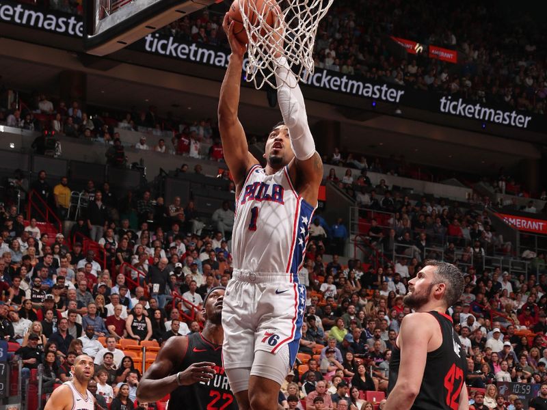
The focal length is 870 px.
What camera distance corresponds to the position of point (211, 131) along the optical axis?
76.6 ft

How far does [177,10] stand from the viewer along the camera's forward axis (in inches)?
194

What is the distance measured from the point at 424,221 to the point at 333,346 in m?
8.78

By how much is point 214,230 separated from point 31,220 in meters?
4.17

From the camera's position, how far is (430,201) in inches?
915

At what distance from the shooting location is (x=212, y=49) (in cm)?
2028

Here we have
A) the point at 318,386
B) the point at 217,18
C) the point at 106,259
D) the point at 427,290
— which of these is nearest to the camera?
the point at 427,290

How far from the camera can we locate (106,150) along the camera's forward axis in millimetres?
19531

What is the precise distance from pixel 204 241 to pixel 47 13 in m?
6.07

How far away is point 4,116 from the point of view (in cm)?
1884

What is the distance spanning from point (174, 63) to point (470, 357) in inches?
409

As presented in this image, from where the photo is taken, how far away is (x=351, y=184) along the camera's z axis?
74.0 ft

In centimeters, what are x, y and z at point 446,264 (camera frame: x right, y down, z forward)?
(90, 31, 455)

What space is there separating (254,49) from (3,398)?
21.2 ft

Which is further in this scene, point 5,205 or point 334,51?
point 334,51

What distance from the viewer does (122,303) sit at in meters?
13.1

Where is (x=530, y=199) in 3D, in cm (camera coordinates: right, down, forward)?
(778, -16, 2650)

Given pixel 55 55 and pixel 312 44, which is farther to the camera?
pixel 55 55

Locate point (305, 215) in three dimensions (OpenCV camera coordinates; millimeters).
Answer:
(167, 55, 4500)

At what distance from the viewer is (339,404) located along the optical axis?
1196 centimetres

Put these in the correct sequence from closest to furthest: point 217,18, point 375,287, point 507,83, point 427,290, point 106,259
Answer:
1. point 427,290
2. point 106,259
3. point 375,287
4. point 217,18
5. point 507,83

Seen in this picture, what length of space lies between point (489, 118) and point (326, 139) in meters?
4.55

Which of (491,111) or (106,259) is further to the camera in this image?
(491,111)
